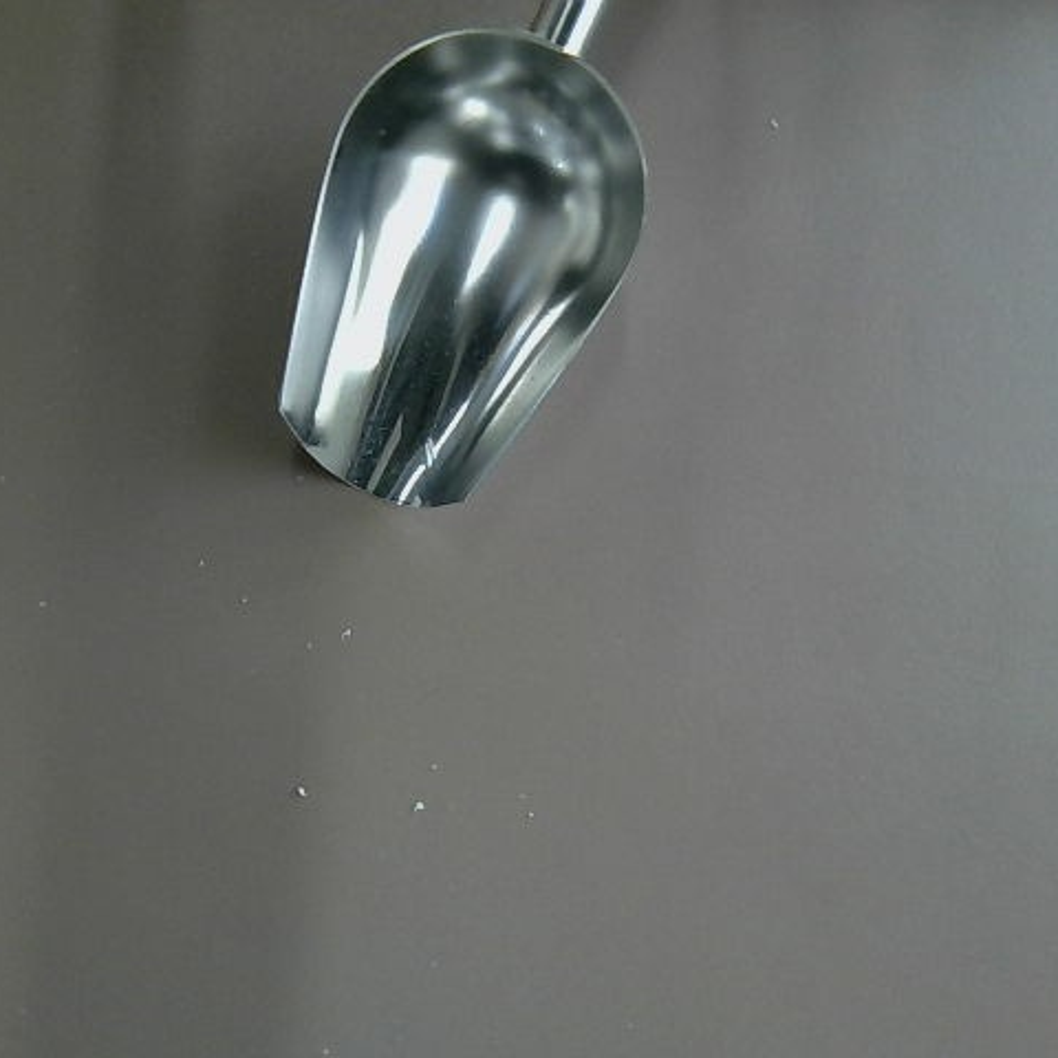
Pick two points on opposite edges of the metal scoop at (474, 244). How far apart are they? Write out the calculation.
Real span ≈ 9.4 cm
Opposite edges: (319, 200), (618, 286)
Span in pixels = √((618 − 319)² + (286 − 200)²) = 311 px
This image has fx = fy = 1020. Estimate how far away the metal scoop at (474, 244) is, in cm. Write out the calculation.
Distance from the camera = focal length × real span / span in pixels = 1020 × 9.4 / 311 = 30.8 cm
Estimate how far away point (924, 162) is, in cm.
35.1
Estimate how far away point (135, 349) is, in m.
0.341
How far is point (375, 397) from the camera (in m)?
0.327
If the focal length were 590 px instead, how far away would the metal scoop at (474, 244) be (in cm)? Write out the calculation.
Distance from the camera = focal length × real span / span in pixels = 590 × 9.4 / 311 = 17.8 cm
